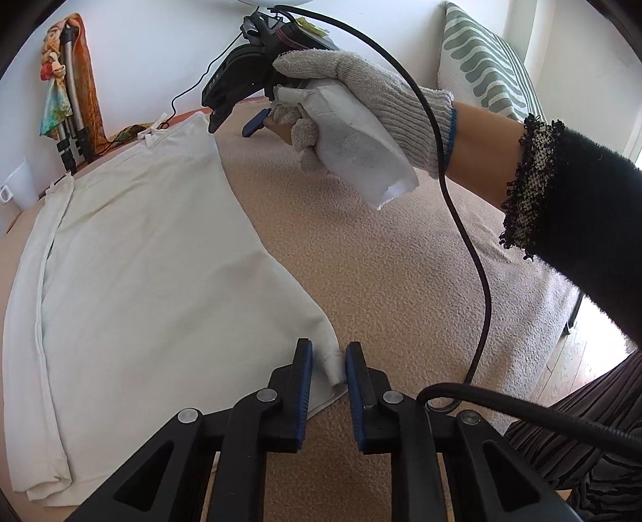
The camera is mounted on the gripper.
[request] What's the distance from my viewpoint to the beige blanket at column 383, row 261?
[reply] about 0.165 m
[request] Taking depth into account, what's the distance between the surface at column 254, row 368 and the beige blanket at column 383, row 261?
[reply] about 0.103 m
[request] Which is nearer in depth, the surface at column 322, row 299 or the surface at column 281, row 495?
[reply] the surface at column 281, row 495
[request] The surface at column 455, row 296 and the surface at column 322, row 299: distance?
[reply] about 0.087 m
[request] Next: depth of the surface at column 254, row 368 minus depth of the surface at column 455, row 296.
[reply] about -0.034 m
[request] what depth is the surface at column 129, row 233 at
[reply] about 0.166 m
